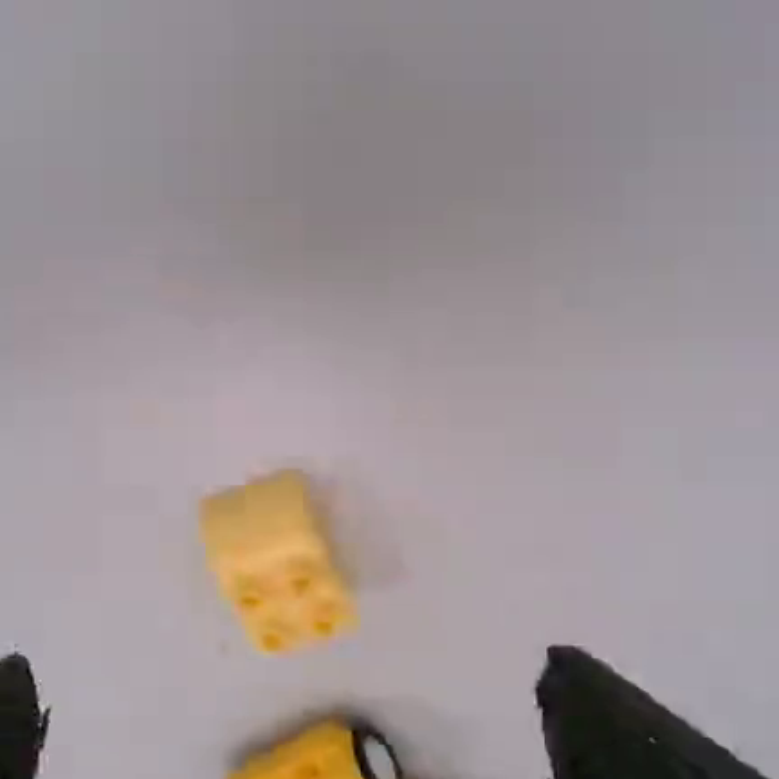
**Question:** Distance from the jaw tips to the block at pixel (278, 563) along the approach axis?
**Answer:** About 9.4cm.

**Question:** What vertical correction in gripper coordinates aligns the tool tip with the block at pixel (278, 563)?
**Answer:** Down: 4.8cm.

